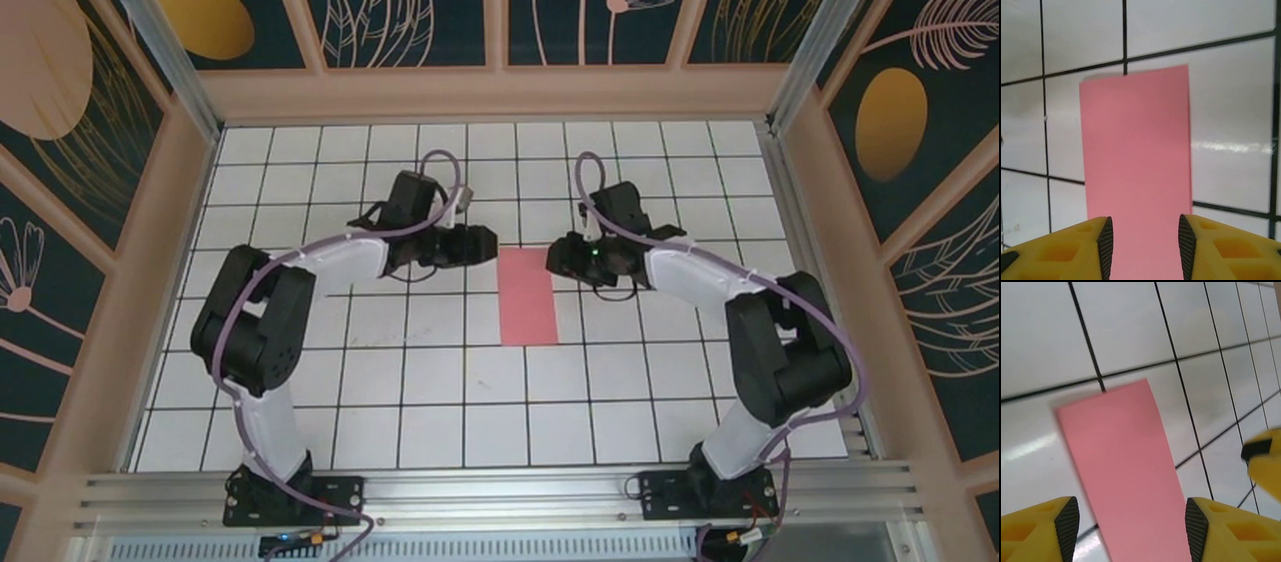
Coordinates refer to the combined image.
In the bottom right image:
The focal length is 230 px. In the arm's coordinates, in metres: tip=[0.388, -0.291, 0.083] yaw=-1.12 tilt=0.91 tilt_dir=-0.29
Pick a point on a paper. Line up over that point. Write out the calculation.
Paper: pixel (1118, 468)
Where the gripper would land: (1057, 489)
Gap right in the image ≈ 0.048 m
Gap up in the image ≈ 0.012 m
Image right, in the arm's axes = (cos(yaw), sin(yaw)) = (cos(-1.12), sin(-1.12)) = (0.436, -0.900)
Image up, in the arm's axes = (-sin(yaw), cos(yaw)) = (0.900, 0.436)
Move = gap right × image right + gap up × image up = 0.048 × (0.436, -0.900) + 0.012 × (0.900, 0.436) = (0.032, -0.038) m
Target = tip + move = (0.388, -0.291) + (0.032, -0.038) = (0.420, -0.329) m
Distance to move = √(0.032² + (-0.038)²) = 0.050 m
Lined up before the move (within 0.02 m)? 0.050 ≥ 0.02, so no
